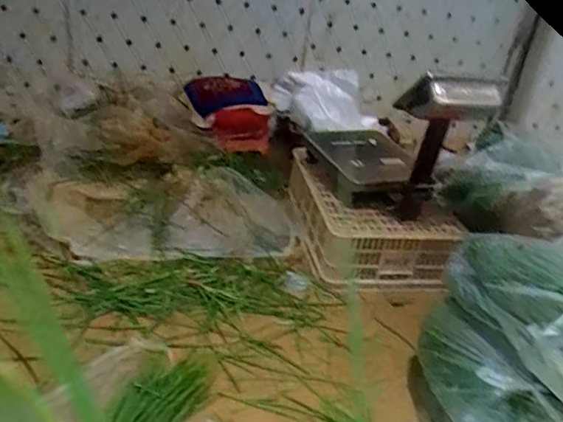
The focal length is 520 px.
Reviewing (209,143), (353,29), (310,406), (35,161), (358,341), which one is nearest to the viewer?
(310,406)

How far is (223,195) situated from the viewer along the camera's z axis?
167.9 cm

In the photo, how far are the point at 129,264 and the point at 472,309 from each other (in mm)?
829

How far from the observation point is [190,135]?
6.196ft

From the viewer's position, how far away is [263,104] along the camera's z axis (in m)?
1.959

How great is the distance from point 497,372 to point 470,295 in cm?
17.6

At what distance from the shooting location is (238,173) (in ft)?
5.557

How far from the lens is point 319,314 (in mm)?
1264

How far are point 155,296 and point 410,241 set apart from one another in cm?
65.0

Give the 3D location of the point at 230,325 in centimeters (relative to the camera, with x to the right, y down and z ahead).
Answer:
(-11.5, 26.0, 118.7)

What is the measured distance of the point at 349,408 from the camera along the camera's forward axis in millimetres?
1051

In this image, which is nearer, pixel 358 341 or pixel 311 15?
pixel 358 341

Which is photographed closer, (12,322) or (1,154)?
(12,322)

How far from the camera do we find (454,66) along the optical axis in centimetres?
221.9

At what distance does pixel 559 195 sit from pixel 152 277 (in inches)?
37.70

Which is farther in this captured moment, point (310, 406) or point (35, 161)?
point (35, 161)

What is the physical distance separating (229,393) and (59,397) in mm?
311

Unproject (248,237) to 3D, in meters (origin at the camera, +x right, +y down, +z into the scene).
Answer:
(-0.095, 0.077, 1.499)

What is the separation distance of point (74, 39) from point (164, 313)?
1.283 metres

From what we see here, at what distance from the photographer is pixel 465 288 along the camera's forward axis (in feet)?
3.410

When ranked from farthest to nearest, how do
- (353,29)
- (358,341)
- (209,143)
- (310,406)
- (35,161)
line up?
(353,29), (209,143), (35,161), (358,341), (310,406)

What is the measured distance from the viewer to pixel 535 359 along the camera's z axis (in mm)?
802

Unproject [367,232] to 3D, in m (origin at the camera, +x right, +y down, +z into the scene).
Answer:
(0.224, 0.057, 1.369)
